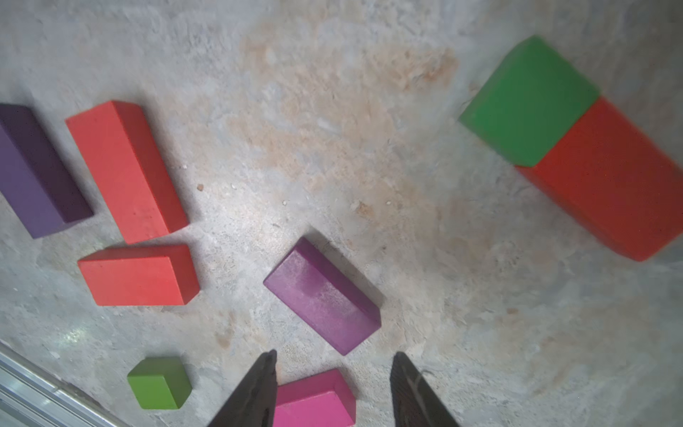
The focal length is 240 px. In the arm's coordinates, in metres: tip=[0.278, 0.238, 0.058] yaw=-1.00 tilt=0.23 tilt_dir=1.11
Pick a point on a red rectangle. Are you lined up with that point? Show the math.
Red rectangle: at (609, 177)
Where the gripper would land: (341, 310)
Offset right in the image ~ 0.102 m
Offset up in the image ~ 0.066 m
Image right, in the arm's axes = (cos(yaw), sin(yaw)) = (cos(-1.00), sin(-1.00)) = (0.540, -0.841)
Image up, in the arm's axes = (-sin(yaw), cos(yaw)) = (0.841, 0.540)
Move = offset right * image right + offset up * image up = 0.102 * (0.540, -0.841) + 0.066 * (0.841, 0.540) = (0.111, -0.050) m
Target = tip + move = (0.278, 0.238) + (0.111, -0.050) = (0.389, 0.188) m
Length of the move = sqrt(0.111**2 + (-0.050)**2) = 0.122 m
Lined up (within 0.02 m)? 0.122 >= 0.02, so no
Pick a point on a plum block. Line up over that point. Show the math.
Plum block: at (321, 296)
Where the gripper would land: (341, 310)
Offset right in the image ~ -0.011 m
Offset up in the image ~ 0.007 m
Image right, in the arm's axes = (cos(yaw), sin(yaw)) = (cos(-1.00), sin(-1.00)) = (0.540, -0.841)
Image up, in the arm's axes = (-sin(yaw), cos(yaw)) = (0.841, 0.540)
Move = offset right * image right + offset up * image up = -0.011 * (0.540, -0.841) + 0.007 * (0.841, 0.540) = (0.000, 0.013) m
Target = tip + move = (0.278, 0.238) + (0.000, 0.013) = (0.278, 0.251) m
Length of the move = sqrt(0.000**2 + 0.013**2) = 0.013 m
Lined up before the move (within 0.02 m)? 0.013 < 0.02, so yes
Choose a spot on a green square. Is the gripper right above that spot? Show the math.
Green square: at (532, 100)
Where the gripper would land: (341, 310)
Offset right in the image ~ 0.068 m
Offset up in the image ~ 0.092 m
Image right, in the arm's axes = (cos(yaw), sin(yaw)) = (cos(-1.00), sin(-1.00)) = (0.540, -0.841)
Image up, in the arm's axes = (-sin(yaw), cos(yaw)) = (0.841, 0.540)
Move = offset right * image right + offset up * image up = 0.068 * (0.540, -0.841) + 0.092 * (0.841, 0.540) = (0.114, -0.008) m
Target = tip + move = (0.278, 0.238) + (0.114, -0.008) = (0.392, 0.230) m
Length of the move = sqrt(0.114**2 + (-0.008)**2) = 0.114 m
Lined up (within 0.02 m)? 0.114 >= 0.02, so no
